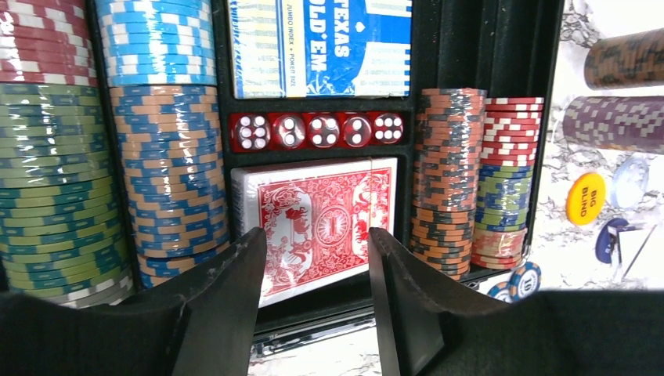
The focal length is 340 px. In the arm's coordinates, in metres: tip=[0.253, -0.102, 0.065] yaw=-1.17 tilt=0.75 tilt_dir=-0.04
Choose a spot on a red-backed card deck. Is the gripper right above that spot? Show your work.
Red-backed card deck: at (316, 201)
Where the gripper would land: (304, 222)
Error right in the image ≈ 0.006 m
Error up in the image ≈ 0.009 m
Image right, in the arm's axes = (cos(yaw), sin(yaw)) = (cos(-1.17), sin(-1.17)) = (0.390, -0.921)
Image up, in the arm's axes = (-sin(yaw), cos(yaw)) = (0.921, 0.390)
Move = error right × image right + error up × image up = 0.006 × (0.390, -0.921) + 0.009 × (0.921, 0.390) = (0.011, -0.002) m
New position = tip + move = (0.253, -0.102) + (0.011, -0.002) = (0.264, -0.104) m
Length of the move = √(0.011² + (-0.002)²) = 0.011 m
Lined up (within 0.02 m)? 0.011 < 0.02, so yes
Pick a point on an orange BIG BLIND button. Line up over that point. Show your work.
Orange BIG BLIND button: at (586, 195)
Where the gripper would land: (304, 222)
Error right in the image ≈ 0.273 m
Error up in the image ≈ -0.016 m (as if seen from straight overhead; perspective puts the point's pixel above the landing spot)
Image right, in the arm's axes = (cos(yaw), sin(yaw)) = (cos(-1.17), sin(-1.17)) = (0.390, -0.921)
Image up, in the arm's axes = (-sin(yaw), cos(yaw)) = (0.921, 0.390)
Move = error right × image right + error up × image up = 0.273 × (0.390, -0.921) + (-0.016) × (0.921, 0.390) = (0.092, -0.258) m
New position = tip + move = (0.253, -0.102) + (0.092, -0.258) = (0.345, -0.360) m
Length of the move = √(0.092² + (-0.258)²) = 0.274 m
Lined up already (within 0.02 m)? 0.274 ≥ 0.02, so no
